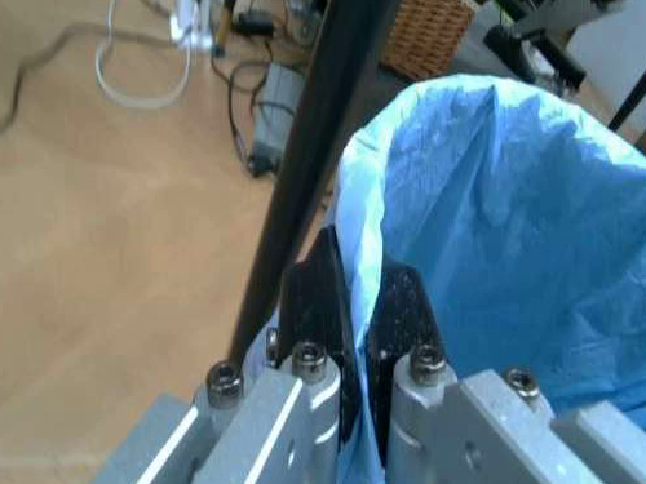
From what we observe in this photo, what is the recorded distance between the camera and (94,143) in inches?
28.78

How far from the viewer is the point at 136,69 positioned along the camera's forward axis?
88.6 centimetres

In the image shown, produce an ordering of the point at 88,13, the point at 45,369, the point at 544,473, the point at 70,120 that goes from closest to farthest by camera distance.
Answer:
the point at 544,473
the point at 45,369
the point at 70,120
the point at 88,13

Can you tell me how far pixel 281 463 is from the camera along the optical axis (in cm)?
7.5

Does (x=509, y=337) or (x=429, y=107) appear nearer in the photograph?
(x=429, y=107)

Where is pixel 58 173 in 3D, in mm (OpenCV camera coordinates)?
(-434, -84, 669)

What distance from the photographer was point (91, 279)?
58.9cm

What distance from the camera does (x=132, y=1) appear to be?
3.356ft

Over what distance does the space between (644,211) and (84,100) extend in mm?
859

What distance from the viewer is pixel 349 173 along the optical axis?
11.5 centimetres

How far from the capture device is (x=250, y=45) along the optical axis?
1.09m

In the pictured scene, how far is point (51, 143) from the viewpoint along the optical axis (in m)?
0.70

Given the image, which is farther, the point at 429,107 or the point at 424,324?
the point at 429,107

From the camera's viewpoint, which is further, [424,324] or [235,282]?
[235,282]

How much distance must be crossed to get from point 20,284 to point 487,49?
135.2cm

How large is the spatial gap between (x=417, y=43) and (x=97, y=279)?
77.6 cm

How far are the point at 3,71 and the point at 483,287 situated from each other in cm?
88.8

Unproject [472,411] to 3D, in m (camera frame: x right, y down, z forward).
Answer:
(0.026, 0.022, 0.072)

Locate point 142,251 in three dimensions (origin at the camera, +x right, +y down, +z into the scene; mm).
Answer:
(-283, 10, 645)

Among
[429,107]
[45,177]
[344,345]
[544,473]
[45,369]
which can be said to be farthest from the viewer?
[45,177]

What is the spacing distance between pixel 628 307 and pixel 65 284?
62.8 cm

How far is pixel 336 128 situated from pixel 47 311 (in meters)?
0.46

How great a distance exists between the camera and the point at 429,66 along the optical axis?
3.329 ft
